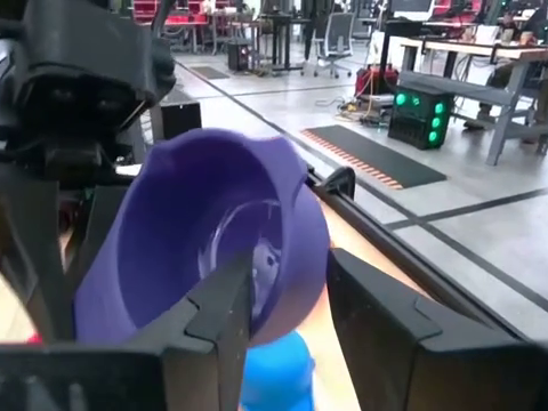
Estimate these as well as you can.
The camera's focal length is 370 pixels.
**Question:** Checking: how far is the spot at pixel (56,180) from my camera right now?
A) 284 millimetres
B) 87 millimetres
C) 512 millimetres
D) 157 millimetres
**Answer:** D)

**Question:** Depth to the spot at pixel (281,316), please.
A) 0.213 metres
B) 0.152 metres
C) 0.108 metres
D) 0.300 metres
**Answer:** C)

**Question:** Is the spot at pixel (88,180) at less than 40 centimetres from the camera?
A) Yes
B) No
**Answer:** A)

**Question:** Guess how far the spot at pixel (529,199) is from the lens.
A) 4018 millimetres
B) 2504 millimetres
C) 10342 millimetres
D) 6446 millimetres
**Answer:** B)

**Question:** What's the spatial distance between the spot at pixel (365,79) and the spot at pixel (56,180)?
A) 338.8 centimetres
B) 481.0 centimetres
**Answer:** B)

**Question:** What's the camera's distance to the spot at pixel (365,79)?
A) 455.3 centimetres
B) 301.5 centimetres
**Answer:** A)

